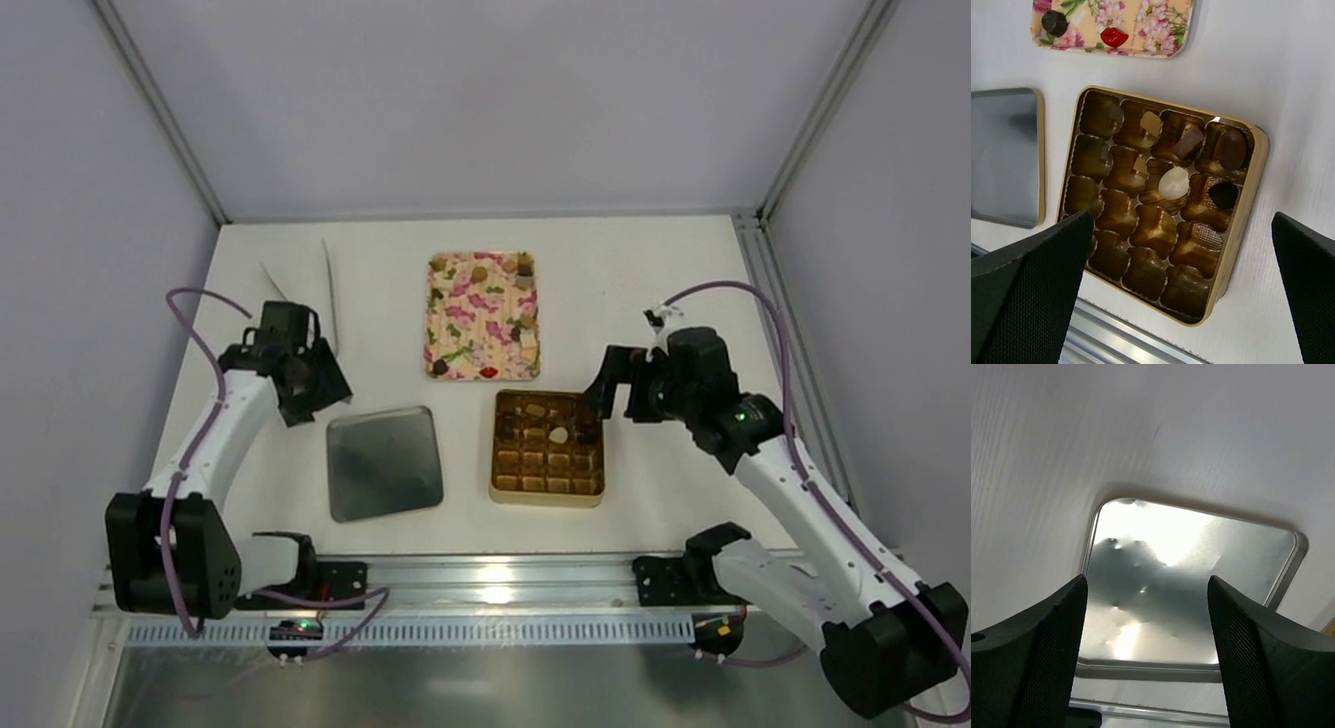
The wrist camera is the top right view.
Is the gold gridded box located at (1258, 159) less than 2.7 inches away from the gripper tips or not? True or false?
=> False.
